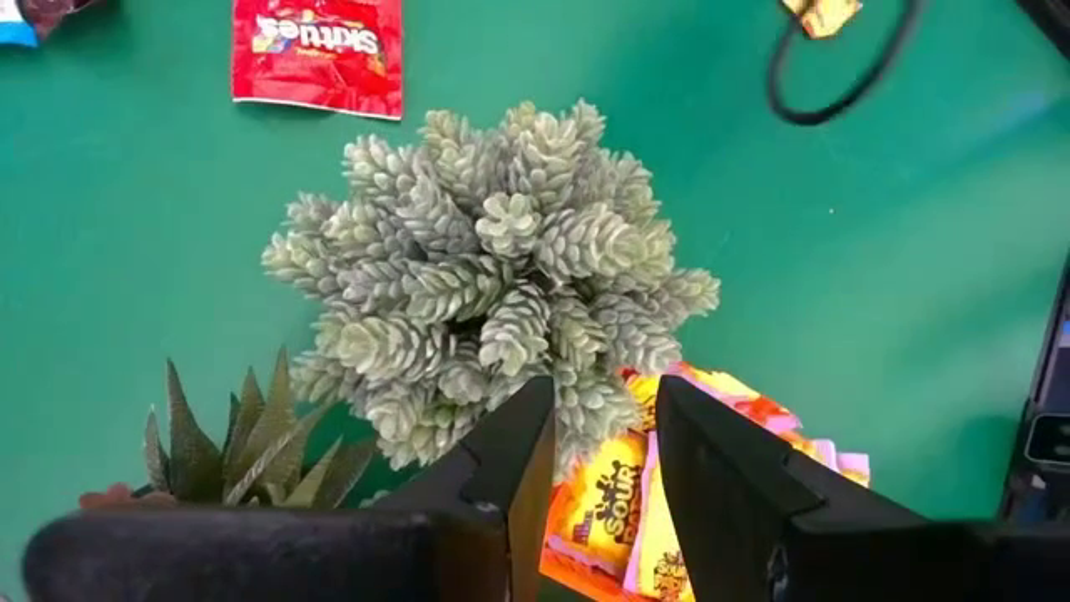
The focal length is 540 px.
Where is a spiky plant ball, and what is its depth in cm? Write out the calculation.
Position in the image: (489, 270)
Edges: (355, 143), (606, 438)
Apparent span = sqrt((606 - 355)**2 + (438 - 143)**2) = 387 px
True span ~ 12.5 cm
Depth = focal length * true span / apparent span = 540 * 12.5 / 387 = 17.4 cm
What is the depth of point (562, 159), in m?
0.169
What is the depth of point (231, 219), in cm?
25.9
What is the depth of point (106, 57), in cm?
25.3
